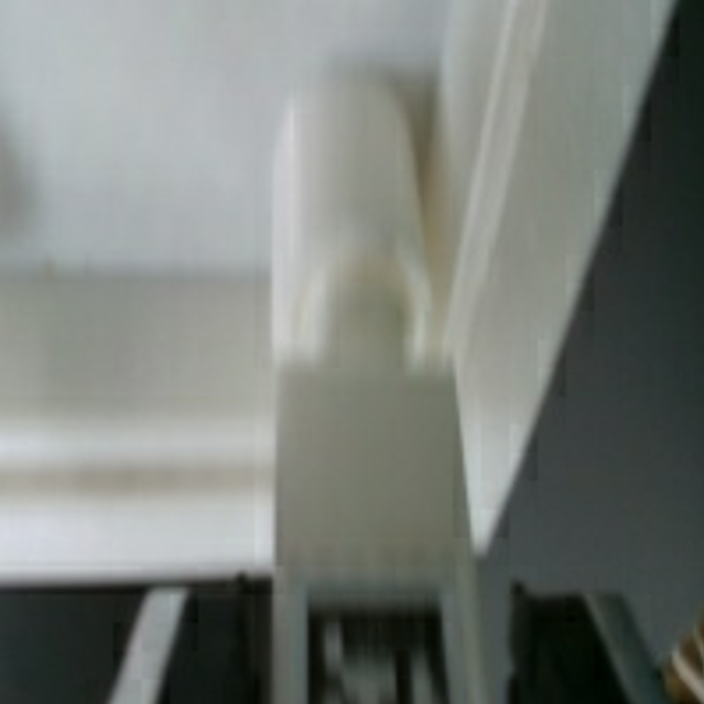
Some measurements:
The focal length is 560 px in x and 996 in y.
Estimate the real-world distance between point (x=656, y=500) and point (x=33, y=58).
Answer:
Around 23.1 cm.
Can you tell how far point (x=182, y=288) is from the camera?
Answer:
It's about 14.2 cm away.
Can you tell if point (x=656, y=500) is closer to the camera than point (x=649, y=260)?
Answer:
No
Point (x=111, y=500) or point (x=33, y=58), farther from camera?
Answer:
Point (x=111, y=500).
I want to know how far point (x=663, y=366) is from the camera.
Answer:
Somewhere near 18.5 cm.
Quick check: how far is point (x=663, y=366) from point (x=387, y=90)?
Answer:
roughly 11.8 cm
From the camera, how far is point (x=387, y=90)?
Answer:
I'd say 12.3 cm.
